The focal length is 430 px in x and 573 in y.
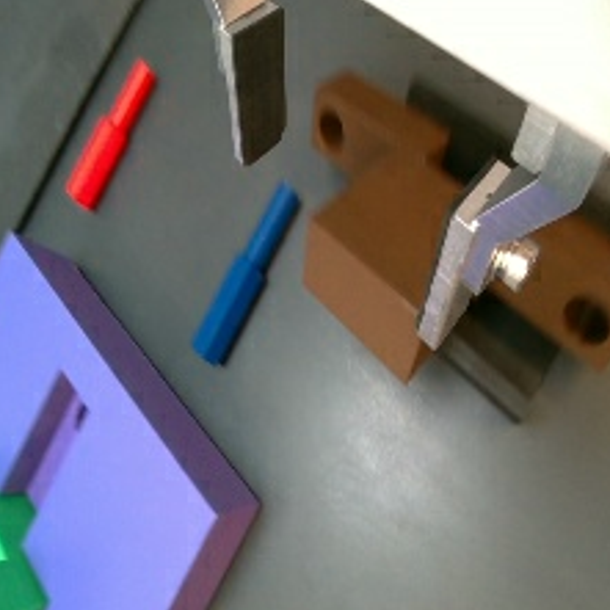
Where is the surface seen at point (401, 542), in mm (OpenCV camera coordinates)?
(53, 97, 234)

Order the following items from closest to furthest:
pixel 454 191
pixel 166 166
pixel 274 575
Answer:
pixel 454 191
pixel 274 575
pixel 166 166

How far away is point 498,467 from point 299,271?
0.478 feet

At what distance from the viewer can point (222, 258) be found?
1.016 feet

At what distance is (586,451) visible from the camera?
210 millimetres

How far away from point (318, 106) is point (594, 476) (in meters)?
0.205

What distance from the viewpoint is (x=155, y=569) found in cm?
22.6

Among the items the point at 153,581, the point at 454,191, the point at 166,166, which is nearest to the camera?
the point at 454,191

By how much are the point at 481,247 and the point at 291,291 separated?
183mm

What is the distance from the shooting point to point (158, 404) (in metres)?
0.269

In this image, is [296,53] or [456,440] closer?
[456,440]

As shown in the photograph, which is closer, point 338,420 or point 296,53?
point 338,420

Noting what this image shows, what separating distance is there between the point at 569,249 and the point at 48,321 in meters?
0.304

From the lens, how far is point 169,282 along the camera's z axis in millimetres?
323

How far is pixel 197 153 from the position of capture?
0.335 metres

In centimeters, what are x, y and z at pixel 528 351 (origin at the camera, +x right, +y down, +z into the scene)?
(11.6, 1.8, 22.1)

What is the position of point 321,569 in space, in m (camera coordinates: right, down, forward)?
(0.010, 0.115, 0.247)

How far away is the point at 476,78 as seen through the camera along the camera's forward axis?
0.263m

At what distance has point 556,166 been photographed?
91mm

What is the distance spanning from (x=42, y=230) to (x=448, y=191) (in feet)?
1.159

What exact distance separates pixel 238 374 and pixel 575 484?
0.648 ft

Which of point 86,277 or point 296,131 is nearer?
point 296,131

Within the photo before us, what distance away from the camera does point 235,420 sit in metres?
0.284
